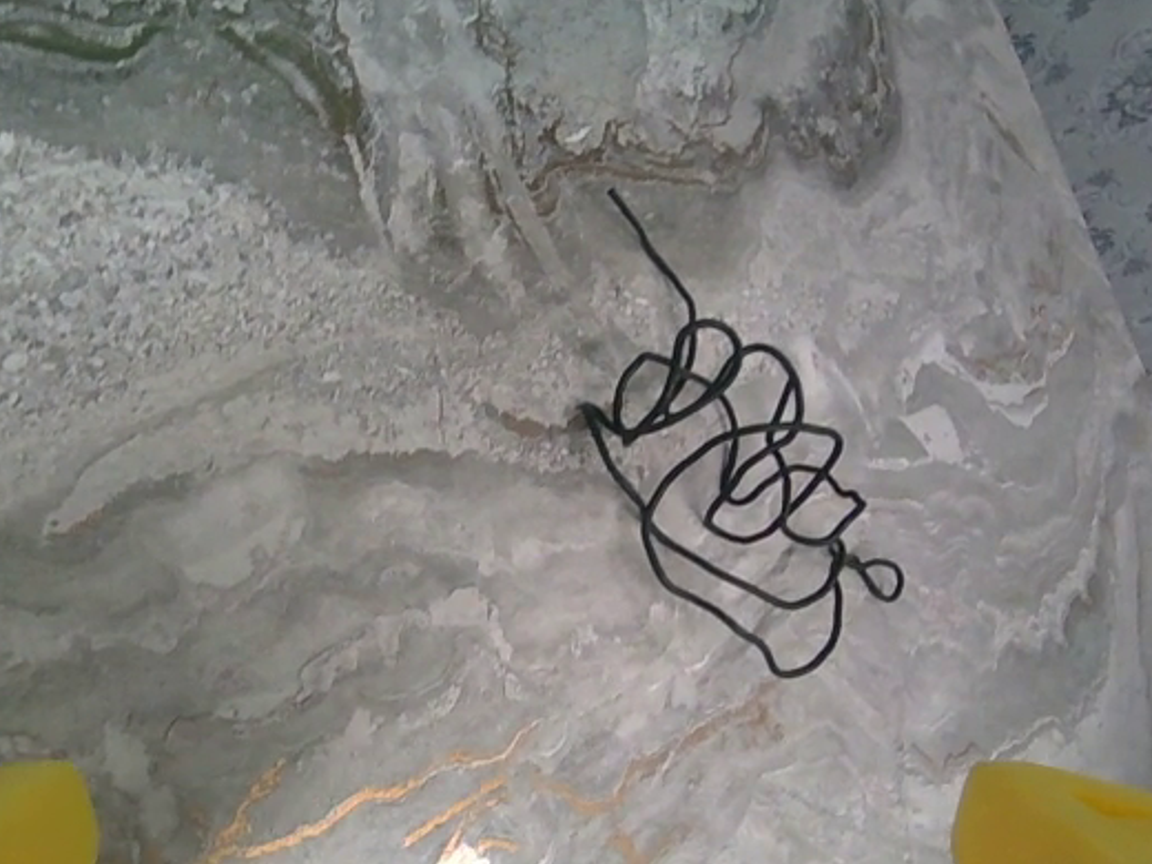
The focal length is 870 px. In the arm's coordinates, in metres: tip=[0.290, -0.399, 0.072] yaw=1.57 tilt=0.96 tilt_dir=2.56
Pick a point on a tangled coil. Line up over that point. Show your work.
Tangled coil: at (756, 459)
Where the gripper would land: (311, 795)
Gap right in the picture ~ 0.111 m
Gap up in the picture ~ 0.076 m
Picture right, in the arm's axes = (cos(yaw), sin(yaw)) = (cos(1.57), sin(1.57)) = (0.001, 1.000)
Picture up, in the arm's axes = (-sin(yaw), cos(yaw)) = (-1.000, 0.001)
Move = gap right * picture right + gap up * picture up = 0.111 * (0.001, 1.000) + 0.076 * (-1.000, 0.001) = (-0.076, 0.111) m
New position = tip + move = (0.290, -0.399) + (-0.076, 0.111) = (0.214, -0.288) m
Length of the move = sqrt((-0.076)**2 + 0.111**2) = 0.135 m
Lined up before moving (within 0.02 m)? 0.135 >= 0.02, so no
